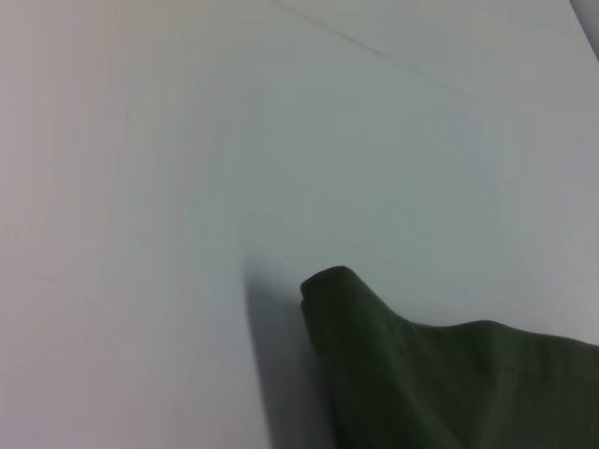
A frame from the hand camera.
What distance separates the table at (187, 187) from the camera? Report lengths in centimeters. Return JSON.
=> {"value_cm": 24}
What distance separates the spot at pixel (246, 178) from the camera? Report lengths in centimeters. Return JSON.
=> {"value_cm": 27}
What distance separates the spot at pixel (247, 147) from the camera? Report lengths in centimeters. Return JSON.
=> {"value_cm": 28}
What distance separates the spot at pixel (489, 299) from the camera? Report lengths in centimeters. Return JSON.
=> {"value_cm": 36}
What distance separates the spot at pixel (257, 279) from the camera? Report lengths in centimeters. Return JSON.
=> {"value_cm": 25}
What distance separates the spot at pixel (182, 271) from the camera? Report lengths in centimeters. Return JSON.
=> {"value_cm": 23}
